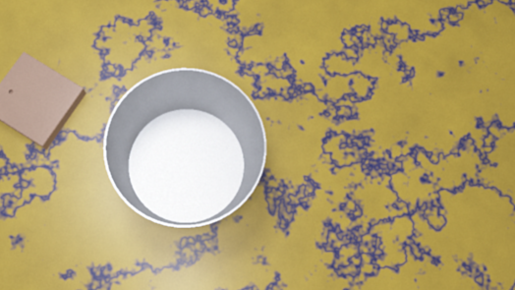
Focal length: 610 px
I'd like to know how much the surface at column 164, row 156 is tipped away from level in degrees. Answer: 0 degrees.
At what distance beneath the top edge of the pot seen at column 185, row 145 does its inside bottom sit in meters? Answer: 0.097 meters.
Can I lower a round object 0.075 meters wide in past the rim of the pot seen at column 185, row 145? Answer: Yes.
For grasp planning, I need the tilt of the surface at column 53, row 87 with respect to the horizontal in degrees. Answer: 0 degrees.
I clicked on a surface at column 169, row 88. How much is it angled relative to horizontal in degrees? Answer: 83 degrees.
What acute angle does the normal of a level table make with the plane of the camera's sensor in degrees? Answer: 76 degrees.
